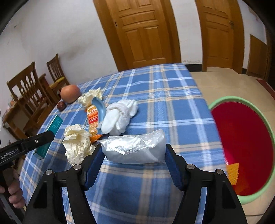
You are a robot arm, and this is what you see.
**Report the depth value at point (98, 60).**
The distance between the lens and point (98, 60) is 55.4 inches.

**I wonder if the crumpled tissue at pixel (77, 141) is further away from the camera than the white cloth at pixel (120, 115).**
no

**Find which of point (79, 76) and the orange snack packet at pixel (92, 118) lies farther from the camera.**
In this photo, of point (79, 76) and the orange snack packet at pixel (92, 118), the more distant one is point (79, 76).

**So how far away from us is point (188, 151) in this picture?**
Along the camera's viewing axis, point (188, 151) is 5.2 inches out.

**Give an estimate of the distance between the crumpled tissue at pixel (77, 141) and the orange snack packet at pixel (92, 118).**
A string stretched from the crumpled tissue at pixel (77, 141) to the orange snack packet at pixel (92, 118) would measure 3.0 inches.

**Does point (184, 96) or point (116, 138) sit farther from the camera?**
Of point (184, 96) and point (116, 138), the more remote from the camera is point (184, 96).

